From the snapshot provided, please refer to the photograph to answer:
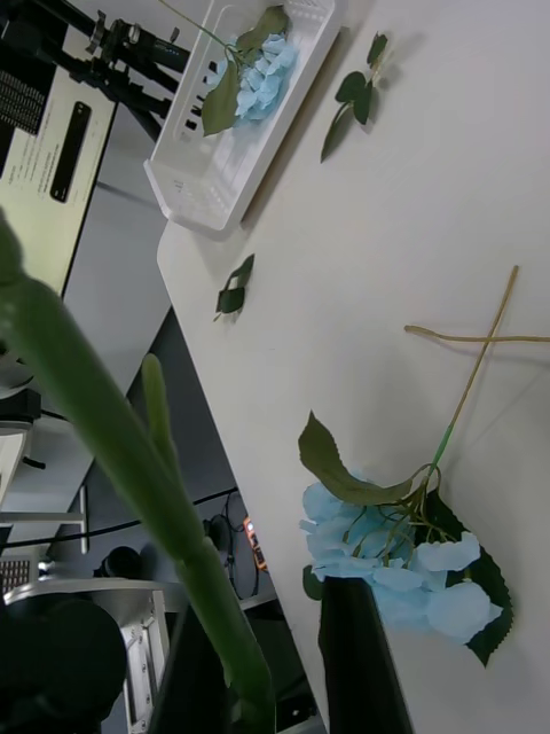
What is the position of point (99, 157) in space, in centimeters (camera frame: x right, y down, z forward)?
(-70.1, -86.9, 184.1)

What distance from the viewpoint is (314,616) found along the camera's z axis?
1.451 feet

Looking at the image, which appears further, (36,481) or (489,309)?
(36,481)

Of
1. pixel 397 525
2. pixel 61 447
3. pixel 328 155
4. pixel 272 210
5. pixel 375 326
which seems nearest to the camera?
pixel 397 525

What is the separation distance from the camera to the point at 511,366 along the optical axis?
1.084 ft

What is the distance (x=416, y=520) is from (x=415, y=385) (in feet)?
0.388

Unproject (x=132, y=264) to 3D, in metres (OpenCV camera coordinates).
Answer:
(-0.804, -0.613, 2.642)

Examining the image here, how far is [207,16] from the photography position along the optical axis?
28.58 inches

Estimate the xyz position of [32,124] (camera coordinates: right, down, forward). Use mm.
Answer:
(-882, -911, 1660)

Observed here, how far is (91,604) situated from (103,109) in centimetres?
191.0

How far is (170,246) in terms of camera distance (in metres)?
1.006

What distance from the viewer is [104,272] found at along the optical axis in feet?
8.544

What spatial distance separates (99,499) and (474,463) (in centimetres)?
362.6

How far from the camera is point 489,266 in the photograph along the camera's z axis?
361mm

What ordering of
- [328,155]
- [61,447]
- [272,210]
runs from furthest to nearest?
1. [61,447]
2. [272,210]
3. [328,155]

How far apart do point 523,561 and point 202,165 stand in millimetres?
825

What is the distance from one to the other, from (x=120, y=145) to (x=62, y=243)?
2.150 feet

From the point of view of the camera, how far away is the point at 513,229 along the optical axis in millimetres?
349

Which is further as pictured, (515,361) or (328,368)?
(328,368)

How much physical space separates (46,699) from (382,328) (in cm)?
44.2

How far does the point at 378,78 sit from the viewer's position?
0.519 m

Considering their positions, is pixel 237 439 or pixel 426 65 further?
pixel 237 439

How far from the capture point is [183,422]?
2582 millimetres
